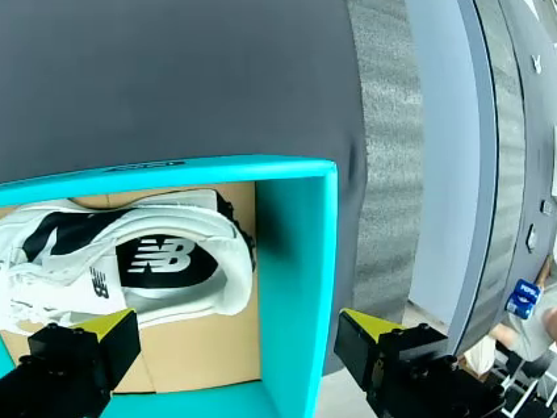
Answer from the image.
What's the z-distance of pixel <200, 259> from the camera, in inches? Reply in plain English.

From where the picture was taken, pixel <200, 259> is about 8.6 inches away.

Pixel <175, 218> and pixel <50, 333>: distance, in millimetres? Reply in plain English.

The Euclidean distance from pixel <175, 218> to pixel <50, 333> measures 119 millimetres.

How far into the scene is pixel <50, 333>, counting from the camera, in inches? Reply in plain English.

From the lens, pixel <50, 333> is about 2.2 inches away.

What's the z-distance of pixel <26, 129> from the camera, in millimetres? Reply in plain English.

Pixel <26, 129> sits 182 millimetres from the camera.

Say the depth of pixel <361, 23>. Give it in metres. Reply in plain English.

The distance from the camera to pixel <361, 23> is 0.292 metres.

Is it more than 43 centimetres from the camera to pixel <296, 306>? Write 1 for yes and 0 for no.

0

